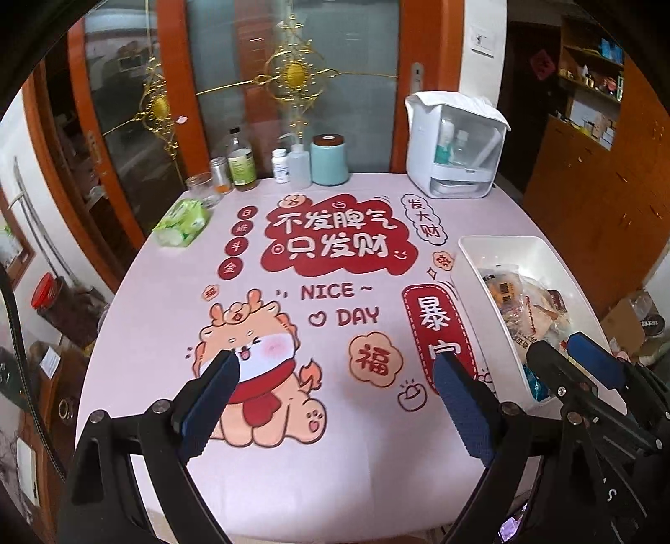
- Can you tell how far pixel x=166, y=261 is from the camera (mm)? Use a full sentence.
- Seen from the camera, pixel x=166, y=261 lies at a depth of 527 millimetres.
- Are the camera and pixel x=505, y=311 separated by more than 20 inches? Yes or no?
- No
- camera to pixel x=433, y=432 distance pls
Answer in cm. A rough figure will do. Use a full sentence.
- Pixel x=433, y=432 has a depth from the camera of 29 centimetres.
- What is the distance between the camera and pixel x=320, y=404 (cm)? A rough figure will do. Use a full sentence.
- Looking through the camera, pixel x=320, y=404 is about 33 centimetres away.
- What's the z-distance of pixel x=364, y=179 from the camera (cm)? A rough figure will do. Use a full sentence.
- The camera is separated from pixel x=364, y=179 by 75 centimetres.
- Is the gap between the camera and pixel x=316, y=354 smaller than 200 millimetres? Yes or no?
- No
